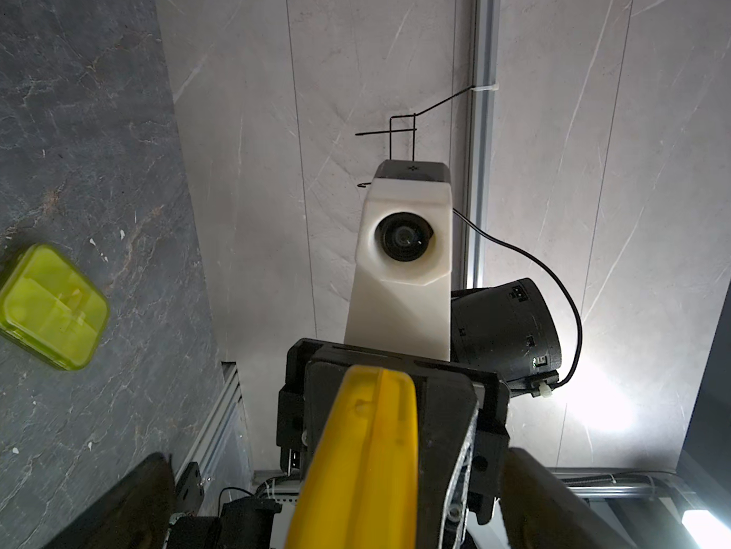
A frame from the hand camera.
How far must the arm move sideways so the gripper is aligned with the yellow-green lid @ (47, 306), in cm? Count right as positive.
-22.9
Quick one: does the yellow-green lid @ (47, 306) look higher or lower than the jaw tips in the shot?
higher
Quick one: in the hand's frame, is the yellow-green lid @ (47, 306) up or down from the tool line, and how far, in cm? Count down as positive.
6.0
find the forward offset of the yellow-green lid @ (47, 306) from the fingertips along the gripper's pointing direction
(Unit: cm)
17.7
